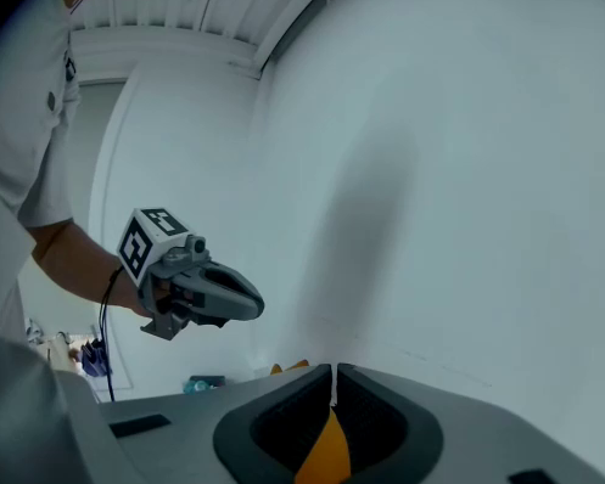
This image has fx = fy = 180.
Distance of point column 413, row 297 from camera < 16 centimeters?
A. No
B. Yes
A. No
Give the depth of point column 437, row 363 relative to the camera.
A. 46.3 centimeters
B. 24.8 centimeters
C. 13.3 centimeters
B. 24.8 centimeters
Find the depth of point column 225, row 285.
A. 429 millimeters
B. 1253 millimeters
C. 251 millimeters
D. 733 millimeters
C. 251 millimeters
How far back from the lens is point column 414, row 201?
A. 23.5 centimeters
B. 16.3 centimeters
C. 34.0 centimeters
C. 34.0 centimeters
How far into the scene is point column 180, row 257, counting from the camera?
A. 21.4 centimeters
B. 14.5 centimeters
A. 21.4 centimeters
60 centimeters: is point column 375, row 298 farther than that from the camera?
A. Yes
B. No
B. No
